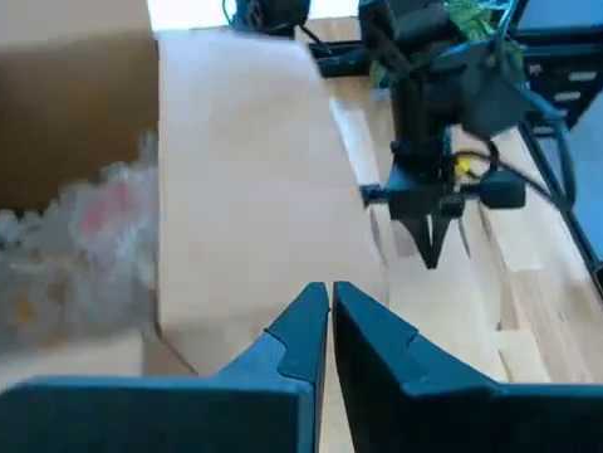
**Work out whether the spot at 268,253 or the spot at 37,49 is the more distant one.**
the spot at 37,49

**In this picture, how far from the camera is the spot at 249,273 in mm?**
220 mm

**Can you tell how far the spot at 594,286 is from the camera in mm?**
489 mm

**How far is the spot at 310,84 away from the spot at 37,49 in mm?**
225 mm

